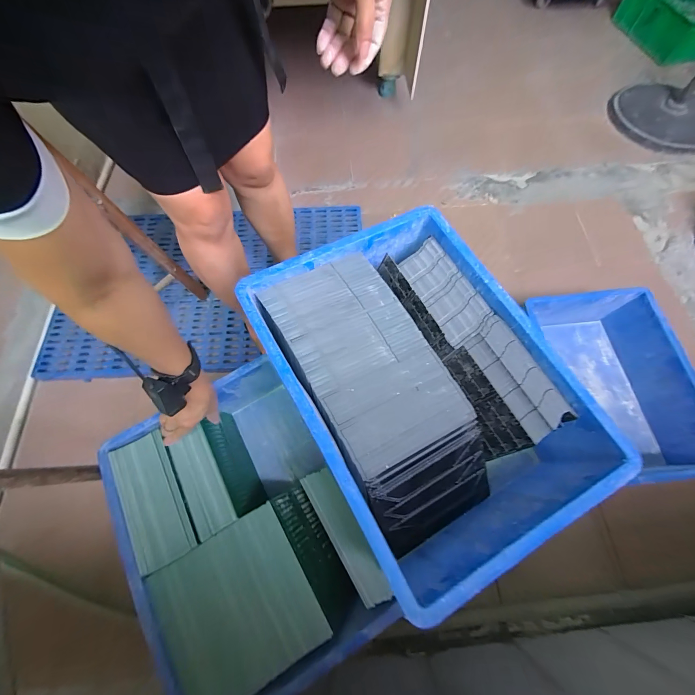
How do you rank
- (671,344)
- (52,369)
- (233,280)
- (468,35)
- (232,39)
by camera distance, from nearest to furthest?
(232,39), (233,280), (671,344), (52,369), (468,35)

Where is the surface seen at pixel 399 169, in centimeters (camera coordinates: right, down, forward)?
(21.7, -74.9, 131.7)

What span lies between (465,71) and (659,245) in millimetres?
1388

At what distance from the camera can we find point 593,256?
111.8cm

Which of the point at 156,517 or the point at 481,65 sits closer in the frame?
the point at 156,517

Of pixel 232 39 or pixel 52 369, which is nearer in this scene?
pixel 232 39

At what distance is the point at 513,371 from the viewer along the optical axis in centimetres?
45.4

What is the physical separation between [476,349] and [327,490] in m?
0.33

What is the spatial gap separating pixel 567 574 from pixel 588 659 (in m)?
0.17

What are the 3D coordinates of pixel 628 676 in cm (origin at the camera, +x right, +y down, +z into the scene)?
(49.2, 57.5, 54.8)

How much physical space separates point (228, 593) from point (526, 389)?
54.4 cm

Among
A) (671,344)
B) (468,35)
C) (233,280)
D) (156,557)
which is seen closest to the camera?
(156,557)

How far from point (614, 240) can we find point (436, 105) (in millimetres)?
1232

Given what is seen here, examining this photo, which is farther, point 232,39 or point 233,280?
point 233,280

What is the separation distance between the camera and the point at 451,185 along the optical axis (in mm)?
1195

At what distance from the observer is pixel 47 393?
0.91 m

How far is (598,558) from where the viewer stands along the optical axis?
0.74 metres

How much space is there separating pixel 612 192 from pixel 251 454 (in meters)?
1.63

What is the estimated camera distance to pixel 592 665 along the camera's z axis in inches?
22.99

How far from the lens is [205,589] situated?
19.10 inches

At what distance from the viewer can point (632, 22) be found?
5.553 feet

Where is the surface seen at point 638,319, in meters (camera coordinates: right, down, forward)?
(0.802, -0.077, 0.864)

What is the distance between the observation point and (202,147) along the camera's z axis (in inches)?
17.29
